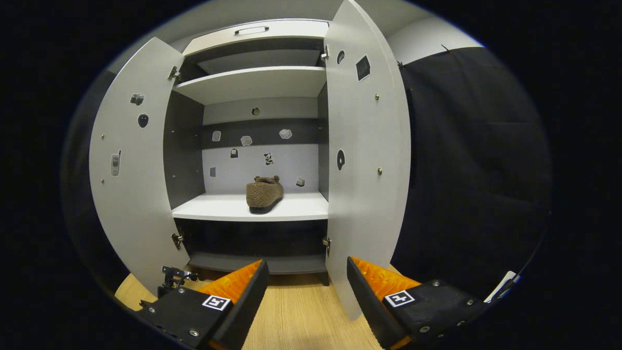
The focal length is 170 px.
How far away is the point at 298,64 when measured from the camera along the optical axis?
58.2 centimetres

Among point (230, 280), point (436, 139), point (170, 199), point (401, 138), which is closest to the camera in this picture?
point (230, 280)

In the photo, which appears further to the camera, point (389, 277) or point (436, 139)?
point (436, 139)

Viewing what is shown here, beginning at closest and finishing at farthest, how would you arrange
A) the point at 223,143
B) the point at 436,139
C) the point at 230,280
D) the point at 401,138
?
1. the point at 230,280
2. the point at 401,138
3. the point at 223,143
4. the point at 436,139

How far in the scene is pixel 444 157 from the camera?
0.705 m

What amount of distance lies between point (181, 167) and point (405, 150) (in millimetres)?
621

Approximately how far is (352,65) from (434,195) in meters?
0.927

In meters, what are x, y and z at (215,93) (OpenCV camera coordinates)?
(-0.355, -0.360, 0.476)

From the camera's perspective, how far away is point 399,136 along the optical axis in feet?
0.479

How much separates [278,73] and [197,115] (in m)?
0.390

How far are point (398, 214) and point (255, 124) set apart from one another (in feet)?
2.091

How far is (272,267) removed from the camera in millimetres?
392

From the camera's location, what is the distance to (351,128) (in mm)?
257

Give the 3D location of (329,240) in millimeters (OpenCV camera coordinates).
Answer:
(48, 185, 382)

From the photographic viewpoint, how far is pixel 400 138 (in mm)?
145

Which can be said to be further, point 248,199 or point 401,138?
point 248,199

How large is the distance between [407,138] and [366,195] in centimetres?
10.6

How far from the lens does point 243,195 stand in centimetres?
59.7

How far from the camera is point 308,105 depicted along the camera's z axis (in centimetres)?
64.9

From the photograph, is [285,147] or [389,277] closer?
[389,277]

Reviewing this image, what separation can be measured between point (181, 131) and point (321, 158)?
0.533 m

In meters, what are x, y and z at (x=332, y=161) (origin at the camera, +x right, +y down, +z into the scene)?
(0.049, -0.035, 0.369)

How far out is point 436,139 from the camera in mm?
746
